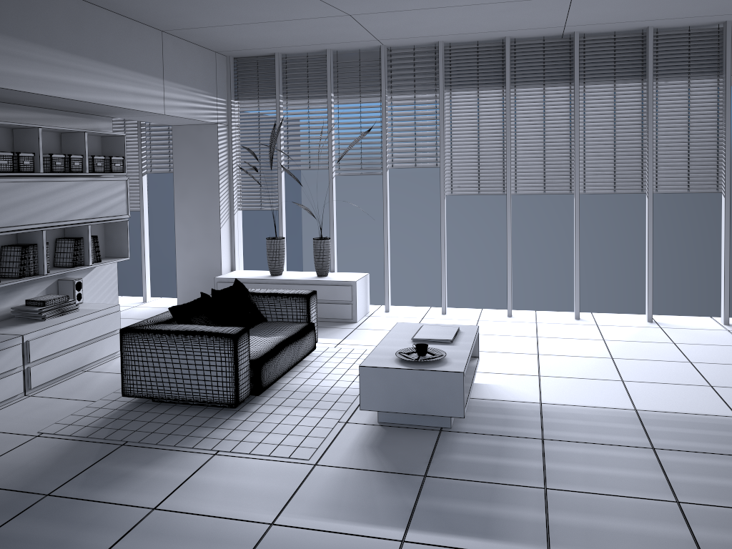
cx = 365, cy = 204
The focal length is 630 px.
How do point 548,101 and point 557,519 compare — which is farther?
point 548,101

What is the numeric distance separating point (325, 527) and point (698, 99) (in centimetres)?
574

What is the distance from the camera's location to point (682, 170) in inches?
258

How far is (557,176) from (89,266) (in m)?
4.82

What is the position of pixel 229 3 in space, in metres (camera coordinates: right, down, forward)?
(-1.16, -1.71, 5.34)

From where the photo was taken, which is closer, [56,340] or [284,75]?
[56,340]

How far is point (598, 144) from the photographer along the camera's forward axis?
673 centimetres

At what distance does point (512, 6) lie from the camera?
18.3ft

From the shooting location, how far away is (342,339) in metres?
6.07

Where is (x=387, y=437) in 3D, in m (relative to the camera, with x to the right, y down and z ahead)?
(0.13, 1.40, 3.78)

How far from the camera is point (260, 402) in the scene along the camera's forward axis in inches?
173

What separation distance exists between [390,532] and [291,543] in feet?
1.43

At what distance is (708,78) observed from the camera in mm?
6436

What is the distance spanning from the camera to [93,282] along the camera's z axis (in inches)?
243

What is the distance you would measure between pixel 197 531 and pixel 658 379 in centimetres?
353

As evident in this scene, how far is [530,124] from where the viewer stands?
271 inches

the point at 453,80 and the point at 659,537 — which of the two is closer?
the point at 659,537

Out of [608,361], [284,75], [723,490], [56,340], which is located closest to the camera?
[723,490]

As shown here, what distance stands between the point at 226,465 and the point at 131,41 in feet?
13.2

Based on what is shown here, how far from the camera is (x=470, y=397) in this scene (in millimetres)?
4429

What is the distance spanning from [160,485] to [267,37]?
4.69 meters

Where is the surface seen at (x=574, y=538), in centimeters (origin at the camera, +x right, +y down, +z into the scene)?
(89, 143, 270)

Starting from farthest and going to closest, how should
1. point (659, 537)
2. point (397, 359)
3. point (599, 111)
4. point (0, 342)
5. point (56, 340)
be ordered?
point (599, 111), point (56, 340), point (0, 342), point (397, 359), point (659, 537)
